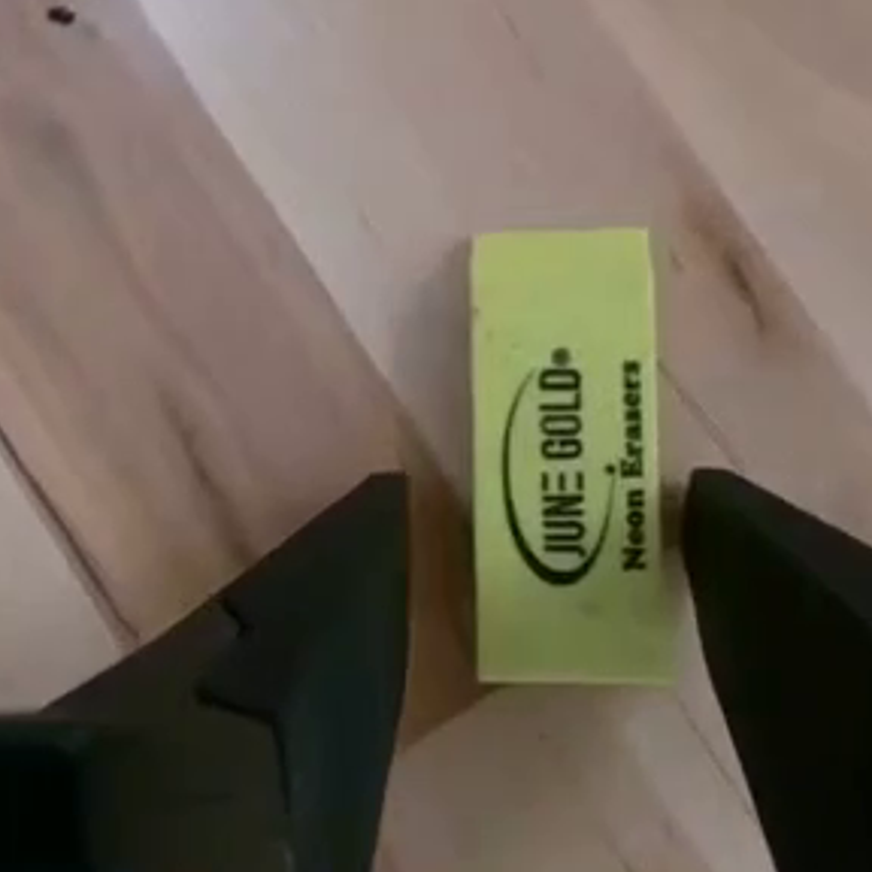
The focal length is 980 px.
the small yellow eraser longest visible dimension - 46 mm.
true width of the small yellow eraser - 19 mm.
